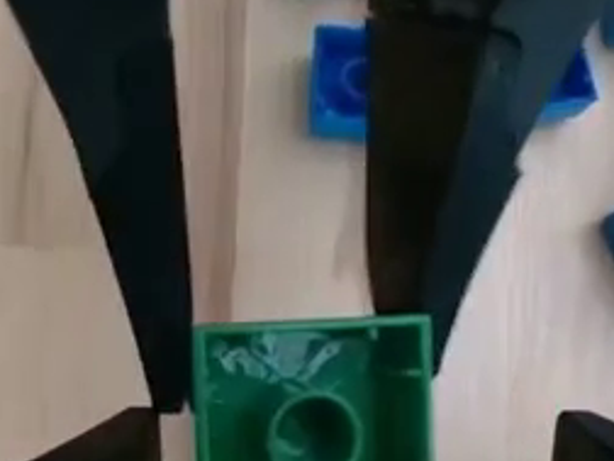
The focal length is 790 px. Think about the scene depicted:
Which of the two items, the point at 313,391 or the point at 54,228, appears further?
the point at 54,228

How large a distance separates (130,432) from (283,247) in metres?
0.178

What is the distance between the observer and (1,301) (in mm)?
260

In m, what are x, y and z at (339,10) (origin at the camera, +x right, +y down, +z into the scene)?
(0.011, -0.076, 0.282)

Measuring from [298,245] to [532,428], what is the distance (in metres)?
0.100

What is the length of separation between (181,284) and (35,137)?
0.189 meters

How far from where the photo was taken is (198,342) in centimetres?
10.0

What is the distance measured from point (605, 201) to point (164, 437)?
17.1cm

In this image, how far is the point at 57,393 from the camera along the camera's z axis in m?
0.255

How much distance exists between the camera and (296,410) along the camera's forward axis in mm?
107

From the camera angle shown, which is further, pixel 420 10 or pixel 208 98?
pixel 208 98

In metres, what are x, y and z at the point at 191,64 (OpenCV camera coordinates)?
(-0.040, -0.057, 0.277)

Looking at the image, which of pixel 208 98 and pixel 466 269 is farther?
pixel 208 98

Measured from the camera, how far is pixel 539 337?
0.871 feet

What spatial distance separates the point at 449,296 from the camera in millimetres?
113

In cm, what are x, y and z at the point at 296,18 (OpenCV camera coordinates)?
(-0.4, -7.3, 28.1)

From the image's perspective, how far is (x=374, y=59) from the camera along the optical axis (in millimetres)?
128

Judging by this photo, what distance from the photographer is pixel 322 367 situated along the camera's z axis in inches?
4.29

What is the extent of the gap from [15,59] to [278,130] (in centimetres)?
9.4

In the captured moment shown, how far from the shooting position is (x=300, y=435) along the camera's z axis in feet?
0.348

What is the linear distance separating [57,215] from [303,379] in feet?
0.592
